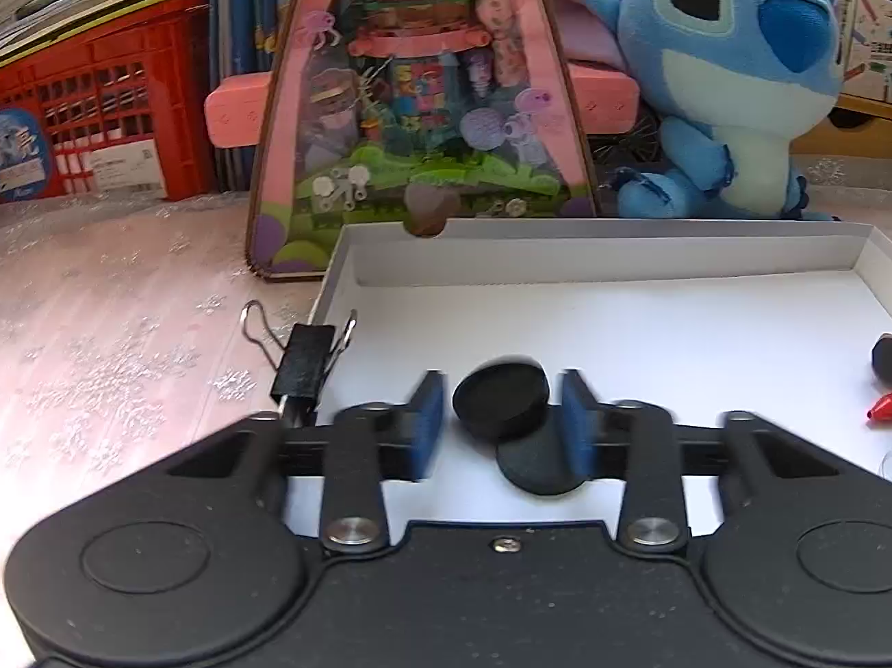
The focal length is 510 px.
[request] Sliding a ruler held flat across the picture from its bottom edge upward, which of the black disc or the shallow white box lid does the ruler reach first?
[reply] the black disc
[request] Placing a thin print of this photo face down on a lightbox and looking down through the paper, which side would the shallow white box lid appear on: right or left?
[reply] left
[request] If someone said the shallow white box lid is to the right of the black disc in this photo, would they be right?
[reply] yes
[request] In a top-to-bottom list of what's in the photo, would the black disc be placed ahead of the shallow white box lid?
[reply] no
